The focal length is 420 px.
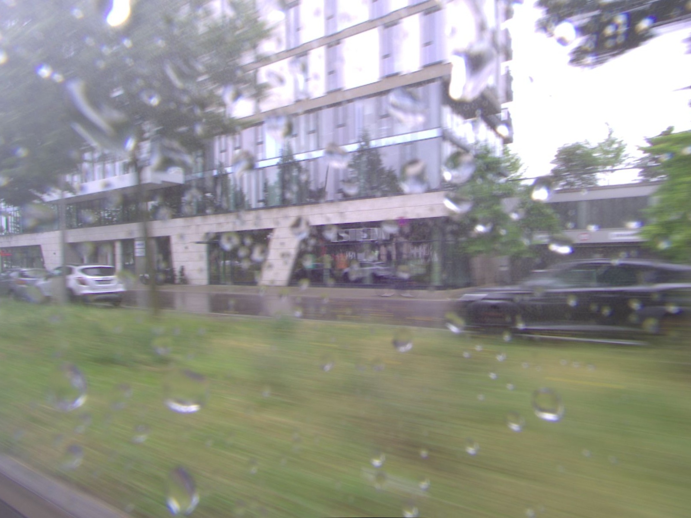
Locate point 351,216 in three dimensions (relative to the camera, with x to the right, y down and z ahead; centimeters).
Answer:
(33, -220, 2265)

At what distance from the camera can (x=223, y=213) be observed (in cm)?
2885

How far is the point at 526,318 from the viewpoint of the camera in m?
7.23

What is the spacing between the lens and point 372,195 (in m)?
22.2

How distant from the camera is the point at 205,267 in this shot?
29.6 meters

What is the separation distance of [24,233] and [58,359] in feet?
162

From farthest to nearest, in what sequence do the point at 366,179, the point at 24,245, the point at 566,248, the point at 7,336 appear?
1. the point at 24,245
2. the point at 566,248
3. the point at 366,179
4. the point at 7,336

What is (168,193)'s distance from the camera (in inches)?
1398

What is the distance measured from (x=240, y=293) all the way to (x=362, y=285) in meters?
6.24

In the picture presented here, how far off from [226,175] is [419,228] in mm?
13343

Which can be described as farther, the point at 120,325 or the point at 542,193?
the point at 542,193

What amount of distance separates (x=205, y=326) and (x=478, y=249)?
1357 cm

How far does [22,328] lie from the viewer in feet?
27.8

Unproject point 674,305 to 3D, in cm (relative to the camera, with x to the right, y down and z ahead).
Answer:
(504, 68, 618)

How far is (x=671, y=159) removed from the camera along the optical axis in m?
15.7

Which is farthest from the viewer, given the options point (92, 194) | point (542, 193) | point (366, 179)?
point (92, 194)

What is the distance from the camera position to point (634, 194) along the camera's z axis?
78.3 feet

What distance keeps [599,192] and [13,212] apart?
29728 millimetres

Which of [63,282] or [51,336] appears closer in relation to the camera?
[51,336]

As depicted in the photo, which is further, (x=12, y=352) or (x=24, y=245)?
(x=24, y=245)

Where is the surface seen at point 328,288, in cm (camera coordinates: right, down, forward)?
(-93, 154, 2323)

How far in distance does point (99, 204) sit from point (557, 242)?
39889 millimetres

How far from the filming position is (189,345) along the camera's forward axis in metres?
6.25
